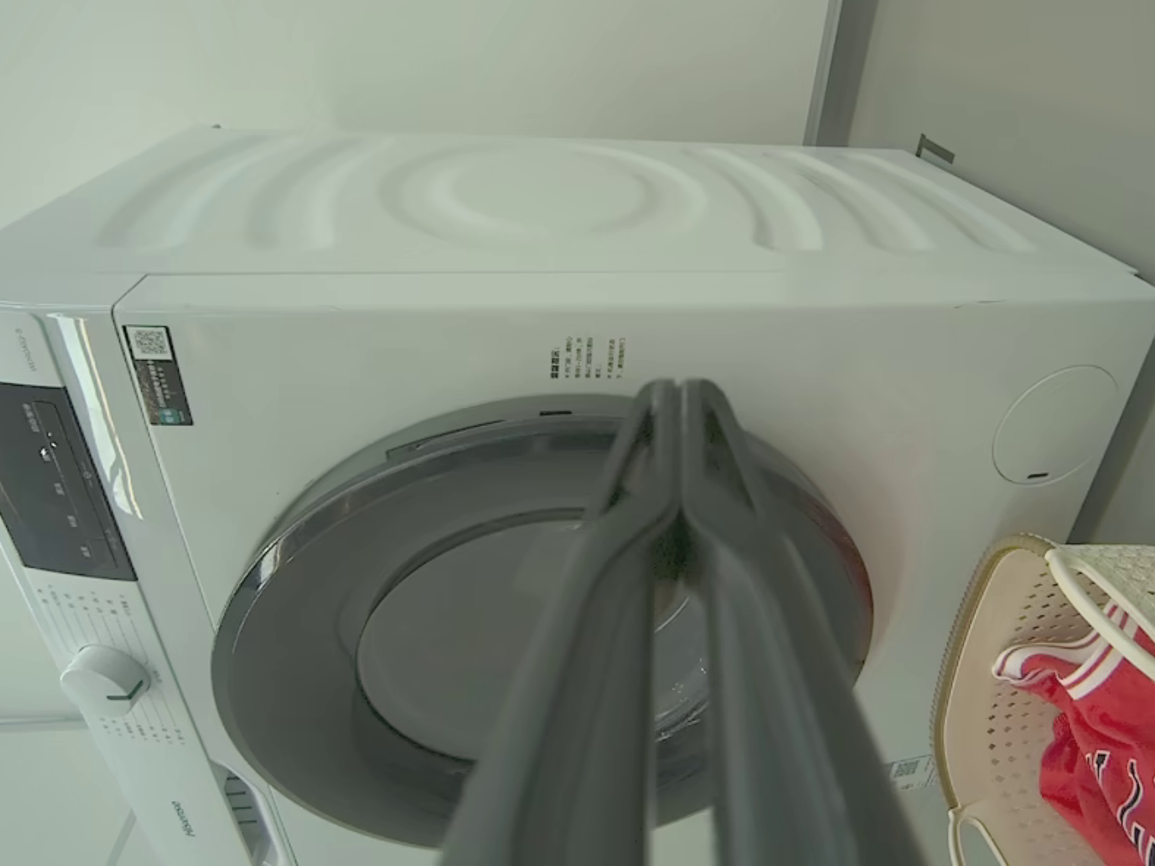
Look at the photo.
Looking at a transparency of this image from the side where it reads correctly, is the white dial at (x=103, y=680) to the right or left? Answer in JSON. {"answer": "left"}
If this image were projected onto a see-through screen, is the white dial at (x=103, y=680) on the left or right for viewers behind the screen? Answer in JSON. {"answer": "right"}
